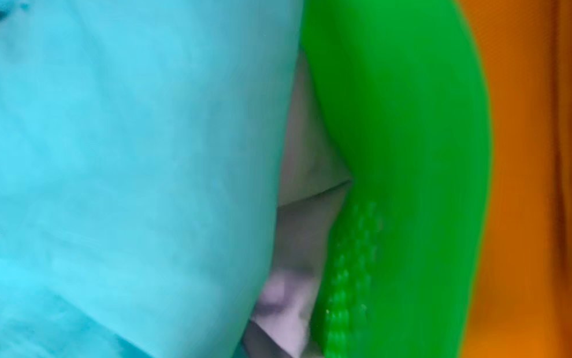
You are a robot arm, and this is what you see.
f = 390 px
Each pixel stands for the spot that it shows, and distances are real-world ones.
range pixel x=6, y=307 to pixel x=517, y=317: 190 mm
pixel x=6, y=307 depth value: 139 mm
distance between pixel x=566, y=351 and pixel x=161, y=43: 150 mm
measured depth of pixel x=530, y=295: 140 mm
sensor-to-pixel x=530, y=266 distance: 142 mm
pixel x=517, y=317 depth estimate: 138 mm
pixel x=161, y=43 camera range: 86 mm
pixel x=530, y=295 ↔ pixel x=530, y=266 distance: 9 mm
